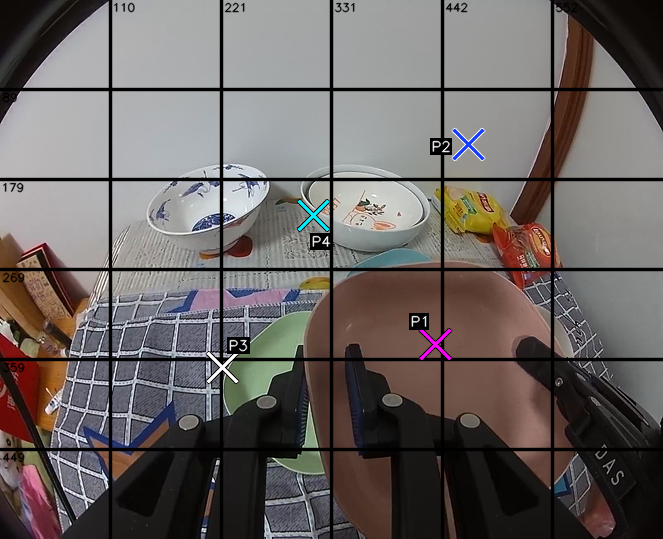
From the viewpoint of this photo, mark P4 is 0.328 m away.
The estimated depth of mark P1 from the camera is 0.140 m.
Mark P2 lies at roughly 0.421 m from the camera.
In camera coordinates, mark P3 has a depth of 0.244 m.
